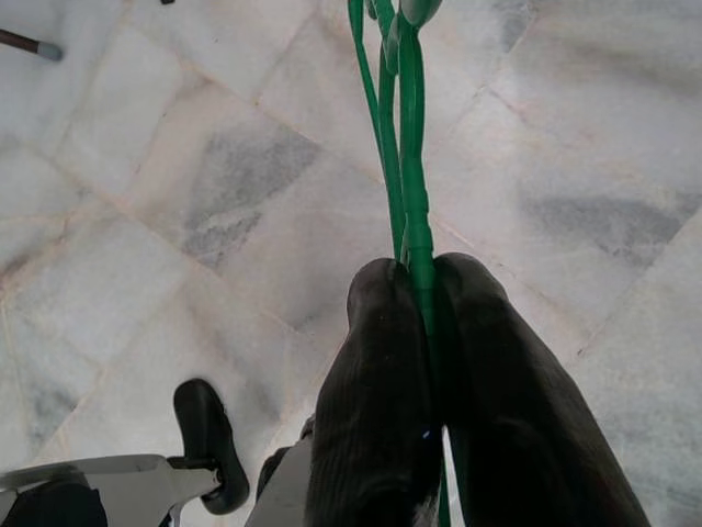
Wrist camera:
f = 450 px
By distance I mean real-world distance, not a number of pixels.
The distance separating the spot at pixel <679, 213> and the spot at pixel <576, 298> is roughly 0.178 metres.
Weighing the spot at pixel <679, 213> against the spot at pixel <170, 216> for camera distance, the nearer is the spot at pixel <679, 213>.
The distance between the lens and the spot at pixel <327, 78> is 0.664 metres.
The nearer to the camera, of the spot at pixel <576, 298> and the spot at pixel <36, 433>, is the spot at pixel <576, 298>.
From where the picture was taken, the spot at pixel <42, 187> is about 0.731 metres away.
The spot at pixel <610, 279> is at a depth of 0.601 metres.
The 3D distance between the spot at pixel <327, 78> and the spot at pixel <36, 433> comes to 0.726 metres.
